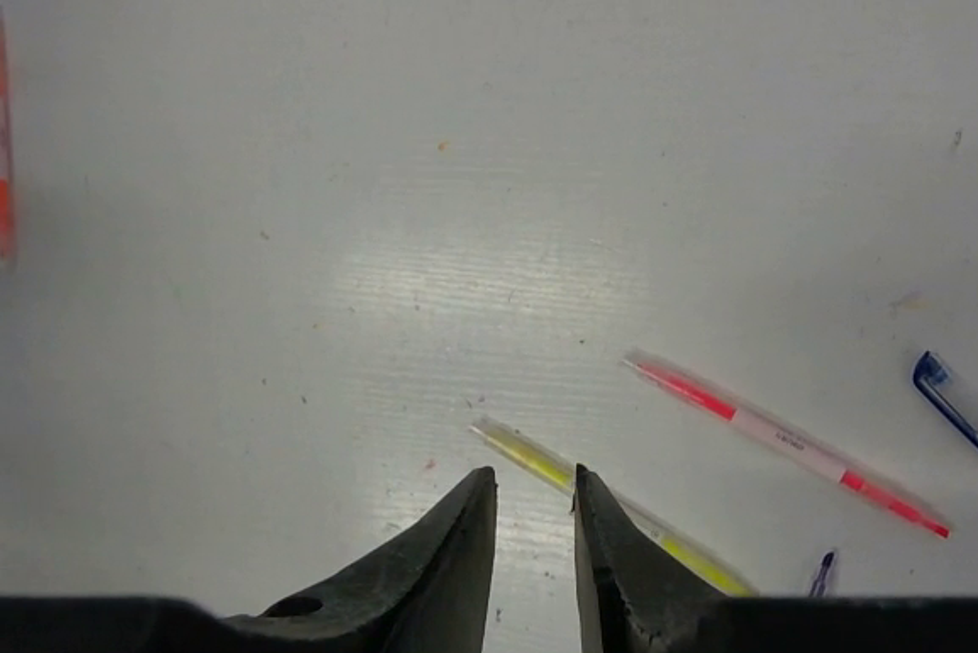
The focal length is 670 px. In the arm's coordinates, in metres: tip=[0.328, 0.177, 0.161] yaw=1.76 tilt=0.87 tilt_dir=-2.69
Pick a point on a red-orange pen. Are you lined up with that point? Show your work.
Red-orange pen: at (743, 416)
Spot straight below the gripper: (652, 432)
Offset right in the picture ≈ 0.039 m
Offset up in the picture ≈ 0.007 m
Picture right, in the arm's axes = (cos(yaw), sin(yaw)) = (cos(1.76), sin(1.76)) = (-0.188, 0.982)
Picture up, in the arm's axes = (-sin(yaw), cos(yaw)) = (-0.982, -0.188)
Move = offset right · picture right + offset up · picture up = 0.039 · (-0.188, 0.982) + 0.007 · (-0.982, -0.188) = (-0.014, 0.037) m
Goal = tip + move = (0.328, 0.177) + (-0.014, 0.037) = (0.314, 0.214) m
Length of the move = √((-0.014)² + 0.037²) = 0.040 m
Lined up (within 0.02 m)? 0.040 ≥ 0.02, so no
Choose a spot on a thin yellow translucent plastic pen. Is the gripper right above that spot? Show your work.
Thin yellow translucent plastic pen: at (514, 445)
Spot straight below the gripper: (652, 432)
Offset right in the picture ≈ -0.064 m
Offset up in the picture ≈ -0.008 m
Picture right, in the arm's axes = (cos(yaw), sin(yaw)) = (cos(1.76), sin(1.76)) = (-0.188, 0.982)
Picture up, in the arm's axes = (-sin(yaw), cos(yaw)) = (-0.982, -0.188)
Move = offset right · picture right + offset up · picture up = -0.064 · (-0.188, 0.982) + (-0.008) · (-0.982, -0.188) = (0.020, -0.061) m
Goal = tip + move = (0.328, 0.177) + (0.020, -0.061) = (0.348, 0.116) m
Length of the move = √(0.020² + (-0.061)²) = 0.064 m
Lined up (within 0.02 m)? 0.064 ≥ 0.02, so no
